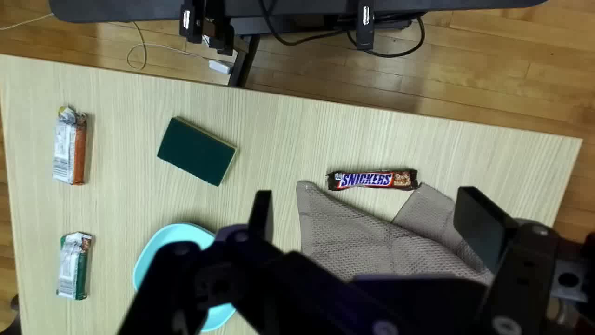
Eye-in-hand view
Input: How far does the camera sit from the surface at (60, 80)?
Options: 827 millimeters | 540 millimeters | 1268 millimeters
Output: 540 millimeters
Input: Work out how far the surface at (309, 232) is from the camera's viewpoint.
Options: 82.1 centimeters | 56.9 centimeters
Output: 56.9 centimeters
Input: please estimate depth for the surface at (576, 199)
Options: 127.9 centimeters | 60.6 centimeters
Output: 127.9 centimeters
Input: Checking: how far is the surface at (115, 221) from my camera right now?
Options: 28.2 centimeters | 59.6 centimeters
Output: 59.6 centimeters
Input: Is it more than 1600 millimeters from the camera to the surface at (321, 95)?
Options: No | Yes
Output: No
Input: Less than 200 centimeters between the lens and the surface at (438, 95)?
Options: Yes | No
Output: Yes
